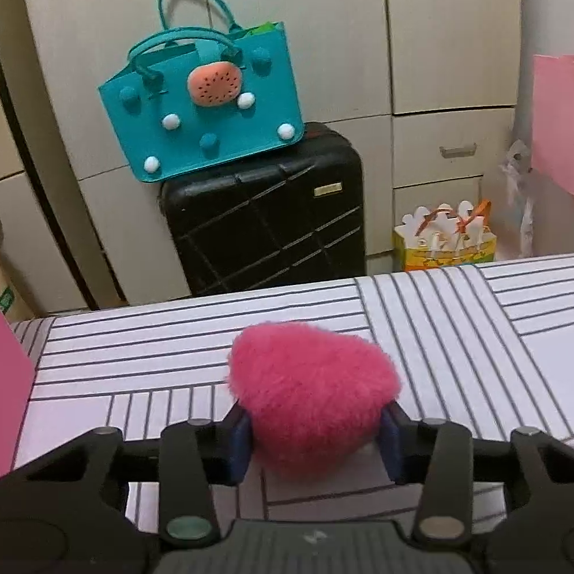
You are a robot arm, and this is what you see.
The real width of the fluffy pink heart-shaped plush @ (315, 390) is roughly 5.0 centimeters.
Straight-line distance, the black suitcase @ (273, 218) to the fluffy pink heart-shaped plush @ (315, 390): 61.2 centimeters.
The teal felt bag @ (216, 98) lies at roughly 57.9 centimeters from the camera.
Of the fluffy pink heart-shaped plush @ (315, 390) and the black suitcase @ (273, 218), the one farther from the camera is the black suitcase.
